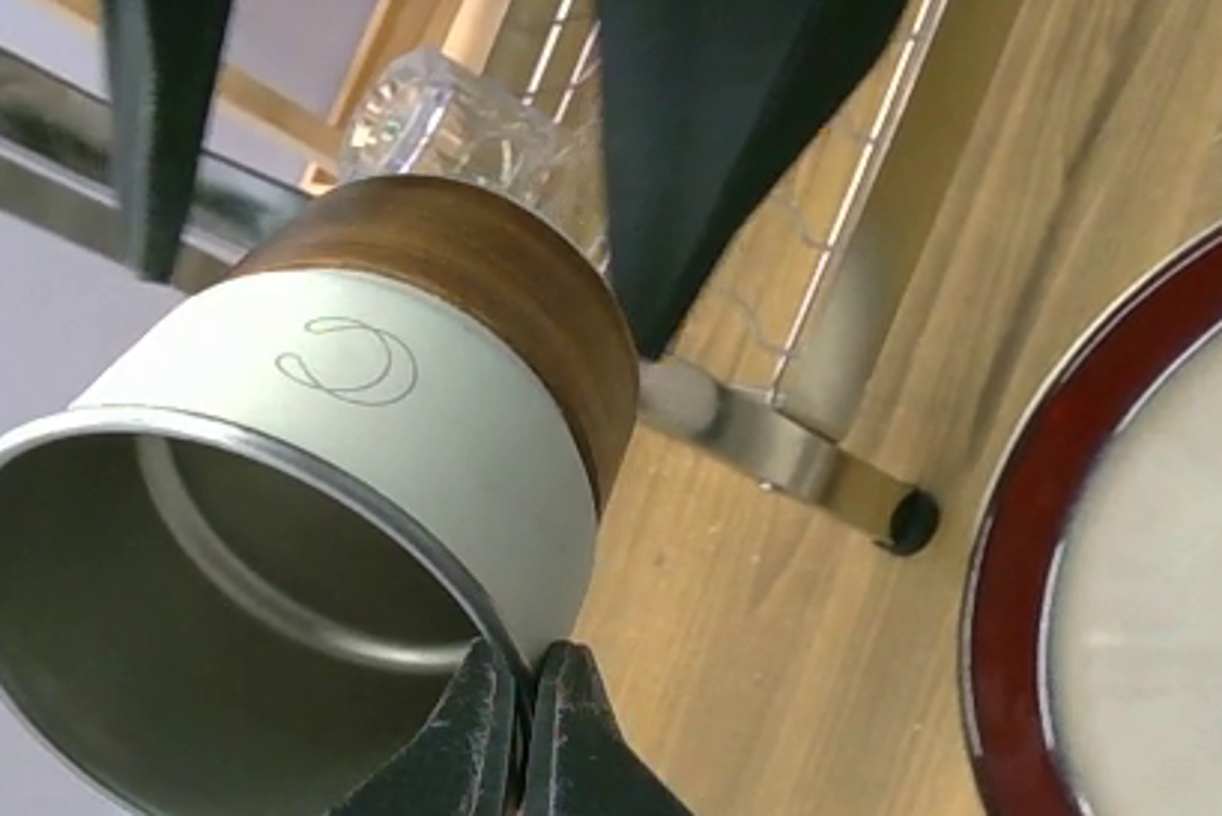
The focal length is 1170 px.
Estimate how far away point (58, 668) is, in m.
0.16
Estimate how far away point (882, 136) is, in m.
0.34
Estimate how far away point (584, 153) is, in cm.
48.4
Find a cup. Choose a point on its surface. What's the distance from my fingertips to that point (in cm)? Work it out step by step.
Where the fingertips would meet: at (537, 673), depth ≈ 14.9 cm
Cup: at (231, 569), depth ≈ 17.8 cm
Ahead = object depth − fingertip depth = 17.8 − 14.9 = 2.9 cm
Right of the fingertips ≈ -4.8 cm
Down from the fingertips ≈ -1.2 cm
Distance = √(ahead² + right² + down²) = √(2.9² + (-4.8)² + (-1.2)²) = 5.7 cm
